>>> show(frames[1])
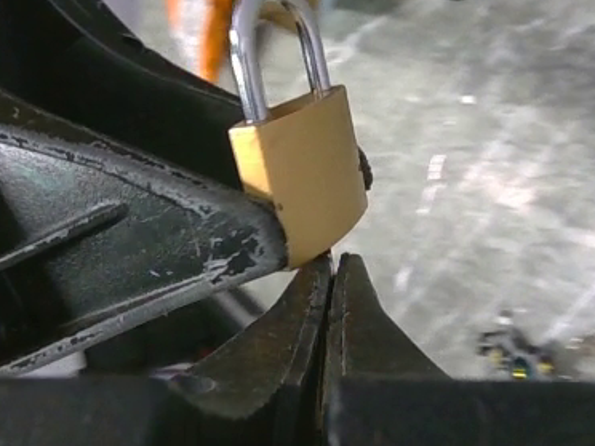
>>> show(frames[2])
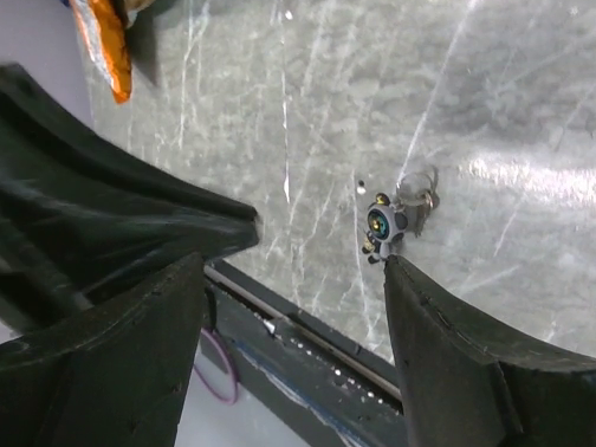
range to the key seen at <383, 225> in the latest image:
0.299 meters
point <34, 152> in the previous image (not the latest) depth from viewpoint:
0.133 meters
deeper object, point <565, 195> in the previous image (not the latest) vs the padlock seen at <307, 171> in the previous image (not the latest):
point <565, 195> in the previous image (not the latest)
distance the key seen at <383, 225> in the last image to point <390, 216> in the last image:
0.007 meters
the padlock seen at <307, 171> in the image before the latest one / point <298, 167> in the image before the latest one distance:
0.003 meters
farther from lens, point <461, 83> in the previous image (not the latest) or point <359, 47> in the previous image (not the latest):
point <359, 47> in the previous image (not the latest)
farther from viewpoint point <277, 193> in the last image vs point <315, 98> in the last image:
point <277, 193> in the last image
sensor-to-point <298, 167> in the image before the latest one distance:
0.128 meters
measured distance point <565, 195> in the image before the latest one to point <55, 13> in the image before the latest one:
0.281 meters
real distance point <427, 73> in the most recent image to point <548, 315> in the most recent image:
0.152 meters
